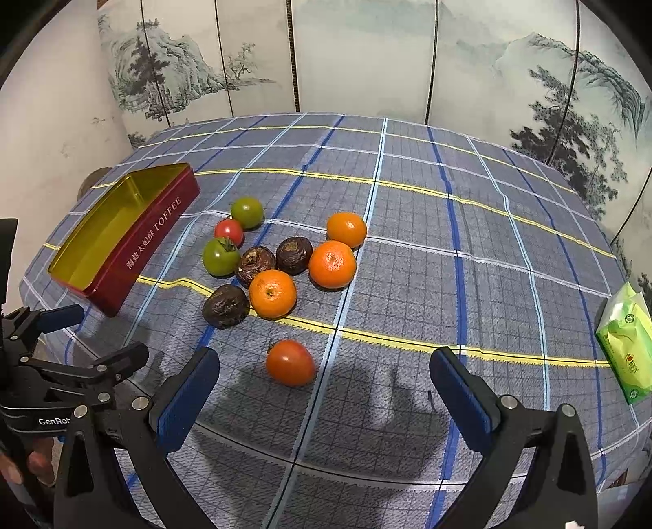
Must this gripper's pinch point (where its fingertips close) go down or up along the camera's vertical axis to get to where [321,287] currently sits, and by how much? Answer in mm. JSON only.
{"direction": "up", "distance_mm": 27}

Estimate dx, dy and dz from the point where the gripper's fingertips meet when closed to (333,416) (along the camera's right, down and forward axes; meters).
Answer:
(0.005, 0.061, 0.025)

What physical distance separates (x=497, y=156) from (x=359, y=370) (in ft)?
1.818

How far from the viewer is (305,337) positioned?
192 mm

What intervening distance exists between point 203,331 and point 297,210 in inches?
6.72

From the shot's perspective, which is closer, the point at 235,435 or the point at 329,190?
the point at 235,435

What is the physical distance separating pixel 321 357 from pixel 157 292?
0.605ft

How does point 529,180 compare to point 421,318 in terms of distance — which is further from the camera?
point 529,180

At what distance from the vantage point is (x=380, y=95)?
0.708 m

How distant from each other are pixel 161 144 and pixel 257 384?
0.720 m

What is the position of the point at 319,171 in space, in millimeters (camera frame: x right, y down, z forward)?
(-8, -154, 344)

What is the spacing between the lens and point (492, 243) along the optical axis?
248 mm

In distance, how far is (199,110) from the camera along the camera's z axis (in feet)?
3.437

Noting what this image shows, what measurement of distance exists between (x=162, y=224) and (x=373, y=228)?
0.261 m

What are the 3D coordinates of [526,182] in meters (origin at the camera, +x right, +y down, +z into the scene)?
(0.403, -0.187, 0.351)

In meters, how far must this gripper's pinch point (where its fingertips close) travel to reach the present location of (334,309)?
0.078

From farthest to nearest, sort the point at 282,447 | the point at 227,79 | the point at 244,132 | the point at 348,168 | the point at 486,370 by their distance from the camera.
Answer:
the point at 227,79
the point at 244,132
the point at 348,168
the point at 486,370
the point at 282,447

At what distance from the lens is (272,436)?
0.145m

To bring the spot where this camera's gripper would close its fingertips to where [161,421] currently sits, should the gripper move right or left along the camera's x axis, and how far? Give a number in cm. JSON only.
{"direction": "left", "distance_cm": 5.0}

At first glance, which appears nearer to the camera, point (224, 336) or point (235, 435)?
point (235, 435)

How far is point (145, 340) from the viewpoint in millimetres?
188

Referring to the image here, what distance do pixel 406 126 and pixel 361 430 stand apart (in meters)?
0.586

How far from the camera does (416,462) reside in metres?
0.128

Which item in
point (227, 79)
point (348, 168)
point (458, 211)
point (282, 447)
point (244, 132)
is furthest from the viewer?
point (227, 79)

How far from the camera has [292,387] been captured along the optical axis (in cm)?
16.8

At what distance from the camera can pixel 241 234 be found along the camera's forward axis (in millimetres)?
248

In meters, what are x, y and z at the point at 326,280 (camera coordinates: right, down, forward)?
(0.002, 0.003, 0.202)
